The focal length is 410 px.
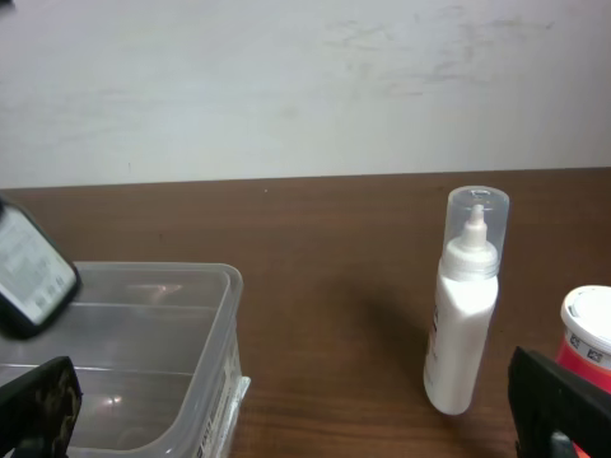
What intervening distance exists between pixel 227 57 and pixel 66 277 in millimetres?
429

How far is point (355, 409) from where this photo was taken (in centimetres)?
27.9

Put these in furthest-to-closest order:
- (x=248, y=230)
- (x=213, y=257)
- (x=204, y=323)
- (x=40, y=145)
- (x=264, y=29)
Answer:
1. (x=40, y=145)
2. (x=264, y=29)
3. (x=248, y=230)
4. (x=213, y=257)
5. (x=204, y=323)

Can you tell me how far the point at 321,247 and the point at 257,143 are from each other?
23.0 cm

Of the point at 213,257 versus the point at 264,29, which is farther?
the point at 264,29

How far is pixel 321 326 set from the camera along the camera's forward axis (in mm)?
351

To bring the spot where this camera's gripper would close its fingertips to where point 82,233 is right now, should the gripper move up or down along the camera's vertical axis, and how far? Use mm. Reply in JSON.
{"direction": "up", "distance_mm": 29}

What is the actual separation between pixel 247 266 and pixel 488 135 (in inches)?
15.32

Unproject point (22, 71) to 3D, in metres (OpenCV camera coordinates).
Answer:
(-0.417, -0.231, 0.573)

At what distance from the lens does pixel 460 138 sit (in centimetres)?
59.3

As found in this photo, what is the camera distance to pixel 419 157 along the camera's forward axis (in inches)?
24.01

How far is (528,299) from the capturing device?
369 mm

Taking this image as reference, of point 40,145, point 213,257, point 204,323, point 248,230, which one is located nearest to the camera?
point 204,323

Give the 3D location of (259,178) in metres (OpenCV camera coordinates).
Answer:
(-0.073, -0.078, 0.640)

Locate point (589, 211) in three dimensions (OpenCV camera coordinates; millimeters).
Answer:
(327, -20, 497)

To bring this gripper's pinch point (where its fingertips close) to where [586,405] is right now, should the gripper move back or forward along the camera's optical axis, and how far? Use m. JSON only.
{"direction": "back", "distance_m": 0.027}

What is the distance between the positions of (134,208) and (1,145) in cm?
27.6

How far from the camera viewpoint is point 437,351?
0.26 m

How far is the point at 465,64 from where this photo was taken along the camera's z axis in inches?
21.42

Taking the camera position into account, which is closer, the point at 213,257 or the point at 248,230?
the point at 213,257

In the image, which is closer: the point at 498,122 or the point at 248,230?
the point at 248,230

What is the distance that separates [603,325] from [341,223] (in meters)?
0.33

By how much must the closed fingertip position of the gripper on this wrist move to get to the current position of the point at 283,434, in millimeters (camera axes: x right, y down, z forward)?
(-8, 98, 170)

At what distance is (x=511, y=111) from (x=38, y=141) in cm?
70.3

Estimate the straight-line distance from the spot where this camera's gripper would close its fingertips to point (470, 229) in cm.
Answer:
16.5

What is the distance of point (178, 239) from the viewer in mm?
489

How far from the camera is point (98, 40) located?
54.8 cm
